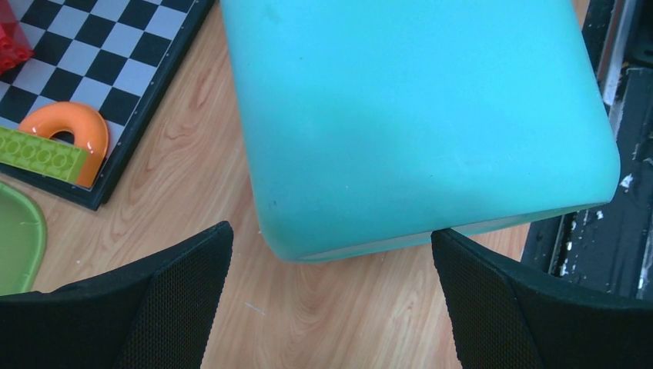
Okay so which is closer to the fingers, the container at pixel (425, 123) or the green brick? The container.
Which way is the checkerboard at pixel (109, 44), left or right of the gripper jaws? Left.
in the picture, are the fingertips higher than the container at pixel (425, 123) No.
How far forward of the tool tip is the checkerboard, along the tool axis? 26.3 centimetres.
